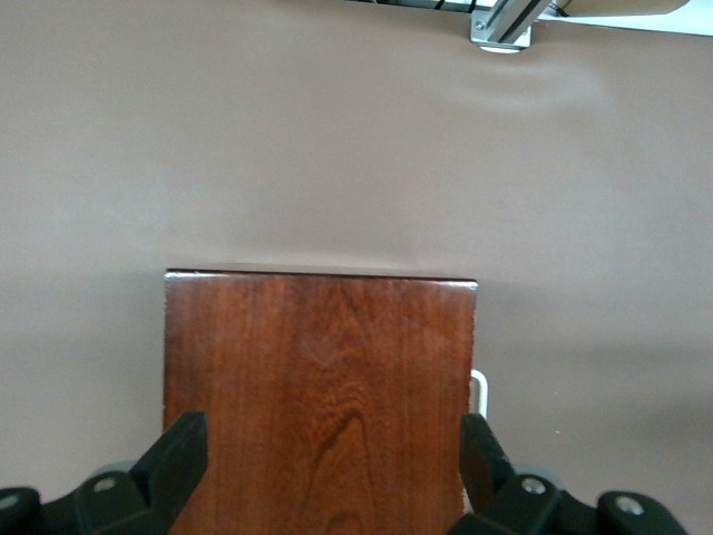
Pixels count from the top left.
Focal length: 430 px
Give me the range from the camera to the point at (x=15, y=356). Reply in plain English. The camera sees the point at (x=15, y=356) at a depth of 54.3 centimetres.
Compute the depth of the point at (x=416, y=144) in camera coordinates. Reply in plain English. The point at (x=416, y=144) appears at a camera distance of 57.4 centimetres.
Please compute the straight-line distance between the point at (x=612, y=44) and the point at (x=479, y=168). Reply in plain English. The distance separating the point at (x=612, y=44) and the point at (x=479, y=168) is roughly 25.7 centimetres.
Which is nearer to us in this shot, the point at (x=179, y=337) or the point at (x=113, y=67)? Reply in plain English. Measured from the camera, the closer of the point at (x=179, y=337) and the point at (x=113, y=67) is the point at (x=179, y=337).
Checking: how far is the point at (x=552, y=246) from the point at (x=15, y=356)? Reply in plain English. The segment joining the point at (x=552, y=246) and the point at (x=15, y=356) has a length of 71.9 centimetres.
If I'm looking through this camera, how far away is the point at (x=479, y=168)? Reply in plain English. From the viewpoint of this photo, the point at (x=479, y=168) is 58.2 centimetres away.
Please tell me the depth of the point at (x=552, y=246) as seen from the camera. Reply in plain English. In this image, the depth of the point at (x=552, y=246) is roughly 59.4 centimetres.
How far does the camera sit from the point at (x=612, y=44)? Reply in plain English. By my estimate, the point at (x=612, y=44) is 59.1 centimetres from the camera.
